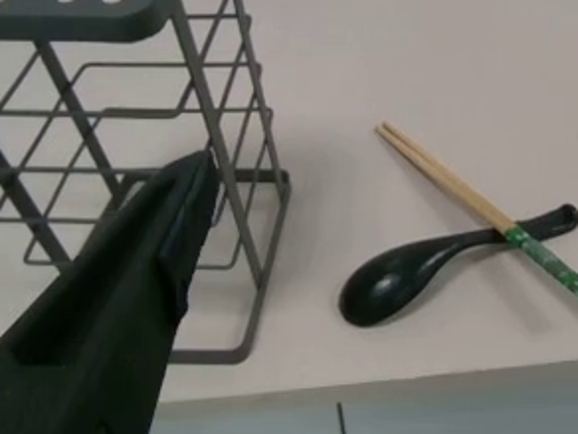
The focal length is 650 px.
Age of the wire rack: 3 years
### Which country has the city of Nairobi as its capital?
Kenya

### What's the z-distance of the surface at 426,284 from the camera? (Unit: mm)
355

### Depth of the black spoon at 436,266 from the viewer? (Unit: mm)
355

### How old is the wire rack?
The wire rack is 3 years old.

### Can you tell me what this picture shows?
A dark gripper reaches over a pale surface with a grey wire rack on the left and a black spoon with wooden chopsticks across it on the right.

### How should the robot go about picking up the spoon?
Lift the chopsticks off its handle first, then grip the spoon gently by the handle.

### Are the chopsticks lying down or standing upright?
They are lying down, resting across the handle of the spoon.

